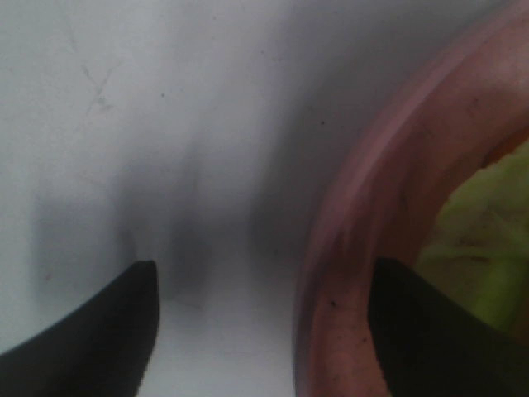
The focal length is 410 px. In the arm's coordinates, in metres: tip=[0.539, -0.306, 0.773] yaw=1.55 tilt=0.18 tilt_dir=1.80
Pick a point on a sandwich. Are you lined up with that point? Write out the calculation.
Sandwich: at (488, 248)
Where the gripper would land: (256, 264)
Offset right in the picture ≈ 0.063 m
Offset up in the picture ≈ 0.014 m
Picture right, in the arm's axes = (cos(yaw), sin(yaw)) = (cos(1.55), sin(1.55)) = (0.021, 1.000)
Picture up, in the arm's axes = (-sin(yaw), cos(yaw)) = (-1.000, 0.021)
Move = offset right × picture right + offset up × picture up = 0.063 × (0.021, 1.000) + 0.014 × (-1.000, 0.021) = (-0.013, 0.063) m
New position = tip + move = (0.539, -0.306) + (-0.013, 0.063) = (0.526, -0.243) m
Length of the move = √((-0.013)² + 0.063²) = 0.064 m
Lined up (within 0.02 m)? 0.064 ≥ 0.02, so no
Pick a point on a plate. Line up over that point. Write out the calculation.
Plate: at (356, 248)
Where the gripper would land: (256, 264)
Offset right in the picture ≈ 0.031 m
Offset up in the picture ≈ 0.008 m
Picture right, in the arm's axes = (cos(yaw), sin(yaw)) = (cos(1.55), sin(1.55)) = (0.021, 1.000)
Picture up, in the arm's axes = (-sin(yaw), cos(yaw)) = (-1.000, 0.021)
Move = offset right × picture right + offset up × picture up = 0.031 × (0.021, 1.000) + 0.008 × (-1.000, 0.021) = (-0.007, 0.031) m
New position = tip + move = (0.539, -0.306) + (-0.007, 0.031) = (0.532, -0.275) m
Length of the move = √((-0.007)² + 0.031²) = 0.032 m
Lined up to begin with (within 0.02 m)? 0.032 ≥ 0.02, so no
